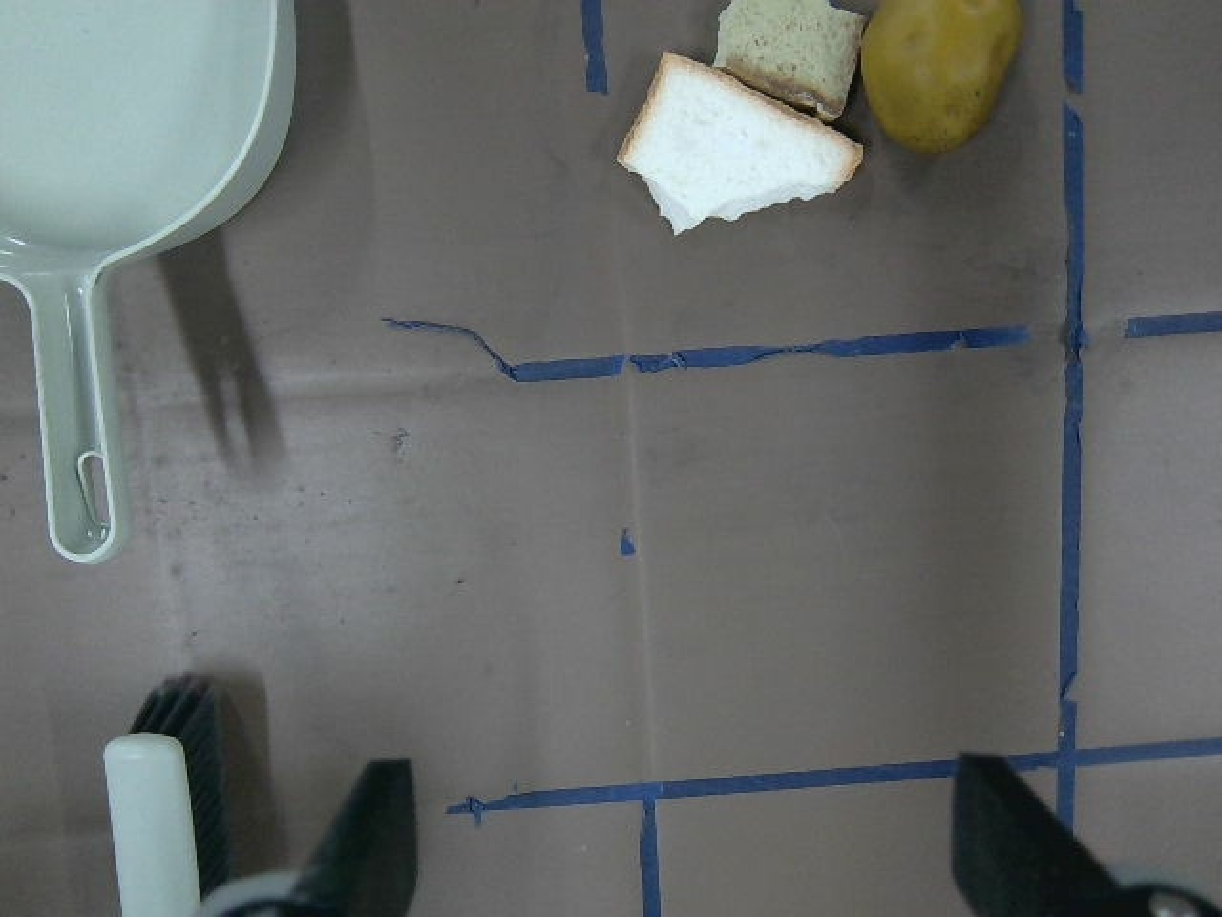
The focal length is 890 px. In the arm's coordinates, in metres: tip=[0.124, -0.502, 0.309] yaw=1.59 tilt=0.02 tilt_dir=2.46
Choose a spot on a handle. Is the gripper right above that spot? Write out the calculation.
Handle: pixel (83, 449)
Spot straight below the gripper: (630, 511)
Gap right in the image ~ -0.241 m
Gap up in the image ~ 0.046 m
Image right, in the arm's axes = (cos(yaw), sin(yaw)) = (cos(1.59), sin(1.59)) = (-0.019, 1.000)
Image up, in the arm's axes = (-sin(yaw), cos(yaw)) = (-1.000, -0.019)
Move = gap right * image right + gap up * image up = -0.241 * (-0.019, 1.000) + 0.046 * (-1.000, -0.019) = (-0.041, -0.242) m
Target = tip + move = (0.124, -0.502) + (-0.041, -0.242) = (0.083, -0.744) m
Distance to move = sqrt((-0.041)**2 + (-0.242)**2) = 0.245 m
Lined up (within 0.02 m)? 0.245 >= 0.02, so no
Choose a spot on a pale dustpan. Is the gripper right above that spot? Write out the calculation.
Pale dustpan: pixel (142, 106)
Spot straight below the gripper: (630, 511)
Gap right in the image ~ -0.237 m
Gap up in the image ~ 0.212 m
Image right, in the arm's axes = (cos(yaw), sin(yaw)) = (cos(1.59), sin(1.59)) = (-0.019, 1.000)
Image up, in the arm's axes = (-sin(yaw), cos(yaw)) = (-1.000, -0.019)
Move = gap right * image right + gap up * image up = -0.237 * (-0.019, 1.000) + 0.212 * (-1.000, -0.019) = (-0.207, -0.241) m
Target = tip + move = (0.124, -0.502) + (-0.207, -0.241) = (-0.083, -0.743) m
Distance to move = sqrt((-0.207)**2 + (-0.241)**2) = 0.318 m
Lined up (within 0.02 m)? 0.318 >= 0.02, so no
